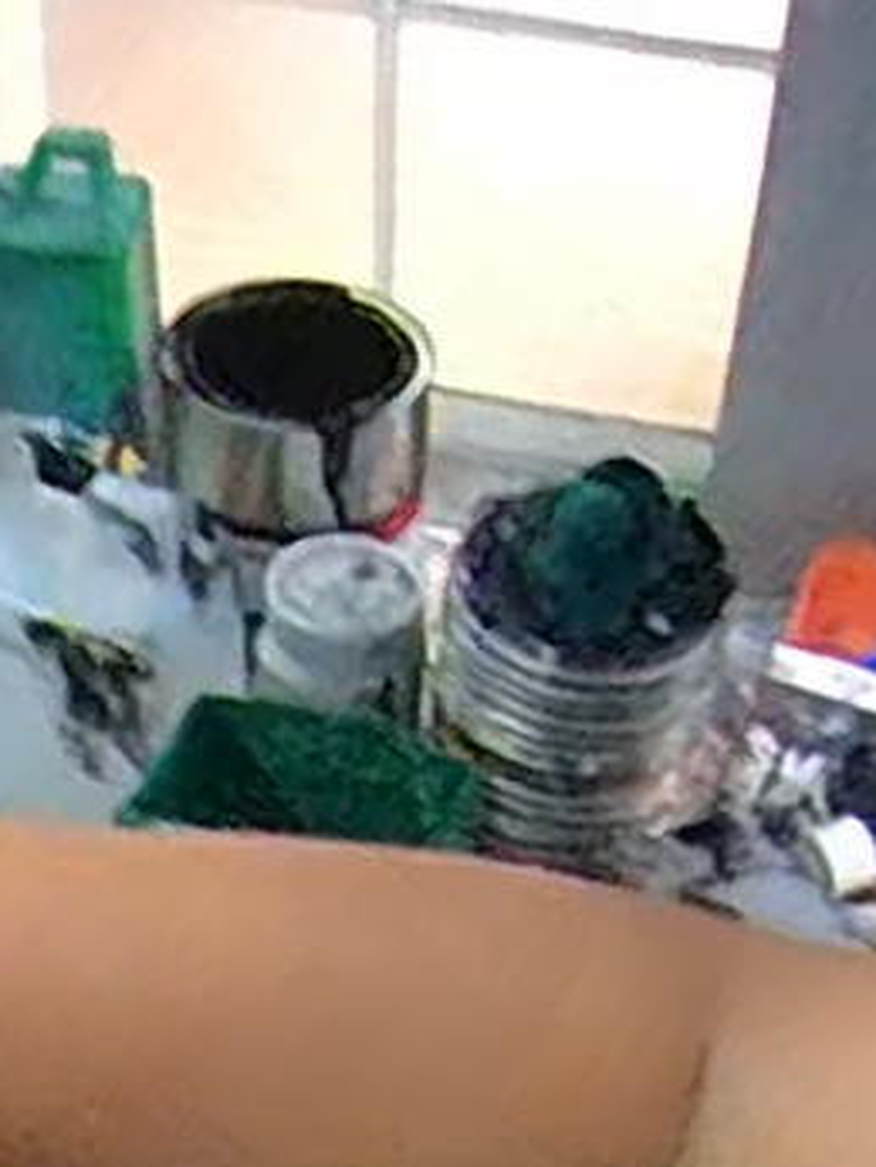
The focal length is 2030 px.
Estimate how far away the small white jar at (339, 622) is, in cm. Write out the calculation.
Endpoints: (337, 533), (337, 710)
Physical size ≈ 7.0 cm
Apparent size = 710 − 533 = 177 px
Depth = focal length × physical size / apparent size = 2030 × 7.0 / 177 = 80.3 cm
